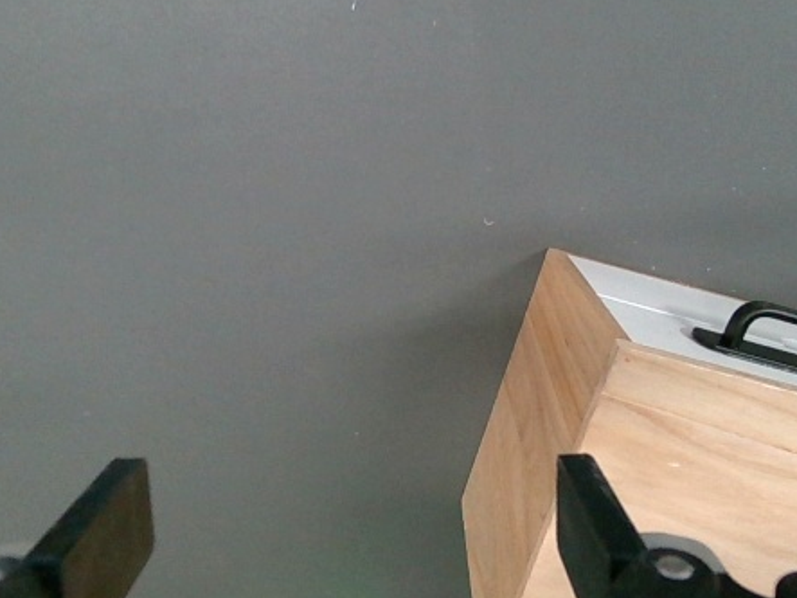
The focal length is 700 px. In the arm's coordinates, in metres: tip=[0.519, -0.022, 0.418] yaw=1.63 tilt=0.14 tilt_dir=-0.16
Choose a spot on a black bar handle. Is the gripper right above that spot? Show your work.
Black bar handle: pixel (756, 310)
Spot straight below the gripper: (402, 200)
Offset right in the picture ≈ 0.224 m
Offset up in the picture ≈ -0.044 m
Picture right, in the arm's axes = (cos(yaw), sin(yaw)) = (cos(1.63), sin(1.63)) = (-0.059, 0.998)
Picture up, in the arm's axes = (-sin(yaw), cos(yaw)) = (-0.998, -0.059)
Move = offset right × picture right + offset up × picture up = 0.224 × (-0.059, 0.998) + (-0.044) × (-0.998, -0.059) = (0.031, 0.226) m
Target = tip + move = (0.519, -0.022) + (0.031, 0.226) = (0.550, 0.204) m
Length of the move = √(0.031² + 0.226²) = 0.228 m
Lined up (within 0.02 m)? 0.228 ≥ 0.02, so no
